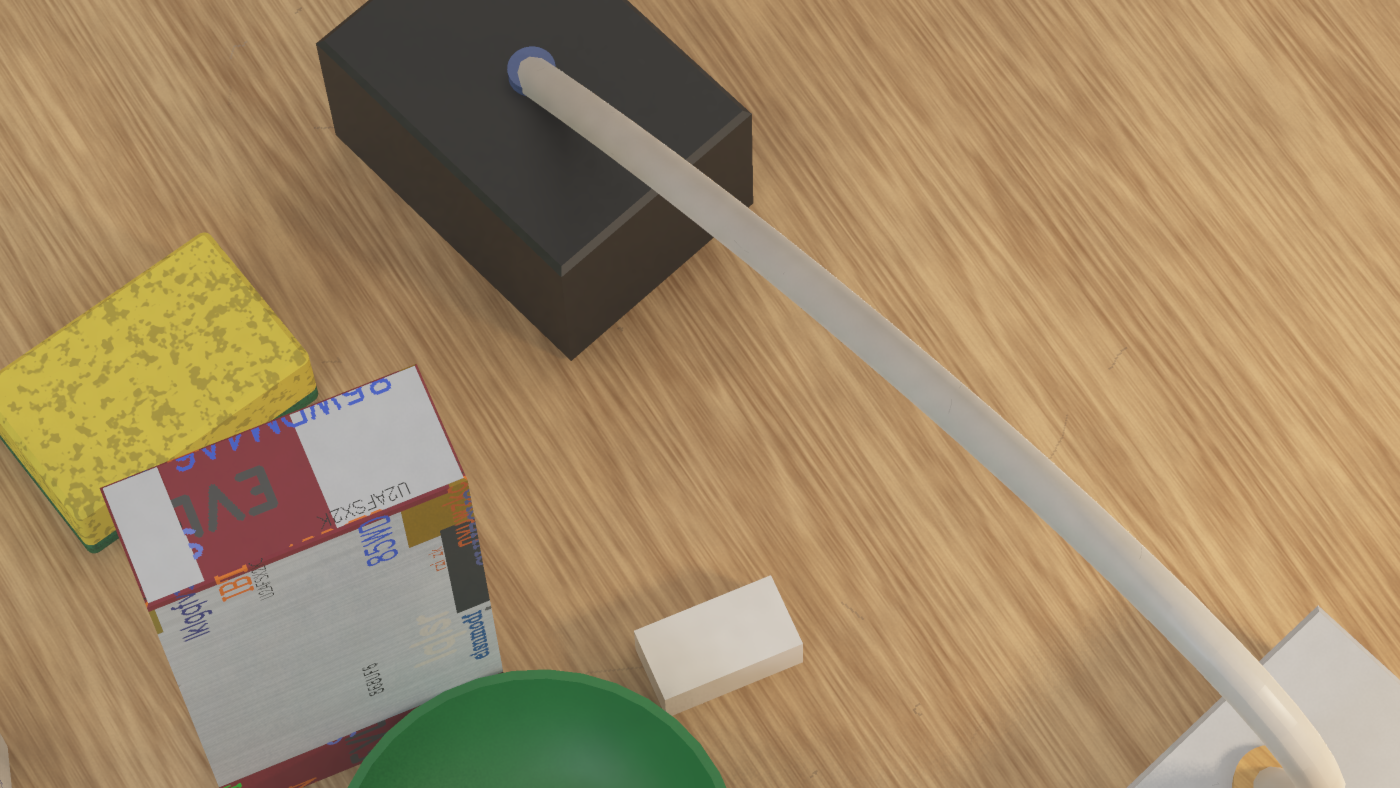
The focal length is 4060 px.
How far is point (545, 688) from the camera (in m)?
1.227
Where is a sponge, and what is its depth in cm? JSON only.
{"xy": [149, 382], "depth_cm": 126.8}
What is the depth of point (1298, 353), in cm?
129.9
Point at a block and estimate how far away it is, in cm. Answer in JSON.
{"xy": [718, 646], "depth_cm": 124.5}
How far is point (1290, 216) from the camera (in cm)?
131.9
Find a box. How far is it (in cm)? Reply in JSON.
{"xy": [312, 580], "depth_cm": 110.8}
